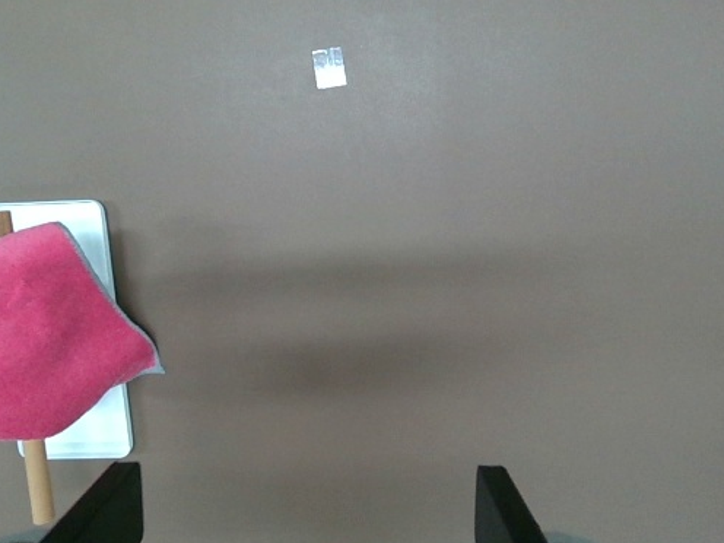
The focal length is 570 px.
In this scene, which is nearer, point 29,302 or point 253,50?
point 29,302

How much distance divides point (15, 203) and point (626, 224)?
20.90 inches

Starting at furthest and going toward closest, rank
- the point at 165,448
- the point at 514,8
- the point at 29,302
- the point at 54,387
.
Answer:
1. the point at 165,448
2. the point at 514,8
3. the point at 54,387
4. the point at 29,302

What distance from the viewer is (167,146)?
1.559 feet

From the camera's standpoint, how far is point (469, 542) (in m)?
0.56

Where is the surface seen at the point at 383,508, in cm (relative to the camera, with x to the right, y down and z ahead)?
(2.0, 22.8, 54.8)

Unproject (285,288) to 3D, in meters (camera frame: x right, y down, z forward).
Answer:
(-0.068, 0.015, 0.502)

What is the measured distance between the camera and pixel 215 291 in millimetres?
502

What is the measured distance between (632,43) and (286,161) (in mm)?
299

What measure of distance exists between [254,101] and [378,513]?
39.8cm

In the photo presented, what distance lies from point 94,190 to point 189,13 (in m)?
0.17

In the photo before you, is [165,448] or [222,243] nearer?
[222,243]

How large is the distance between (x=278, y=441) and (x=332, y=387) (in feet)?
0.25

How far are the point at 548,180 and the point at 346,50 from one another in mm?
201

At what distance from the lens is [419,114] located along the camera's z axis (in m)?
0.47

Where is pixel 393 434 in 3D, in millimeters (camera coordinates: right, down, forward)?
(29, 152, 531)

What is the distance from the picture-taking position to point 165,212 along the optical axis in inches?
19.17

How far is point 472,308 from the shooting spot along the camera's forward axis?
50.6cm

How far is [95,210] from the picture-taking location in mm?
481

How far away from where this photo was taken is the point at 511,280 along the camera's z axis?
0.50 meters

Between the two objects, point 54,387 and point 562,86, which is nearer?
point 54,387

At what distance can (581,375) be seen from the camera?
520mm

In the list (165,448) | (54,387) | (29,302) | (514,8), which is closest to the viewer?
(29,302)
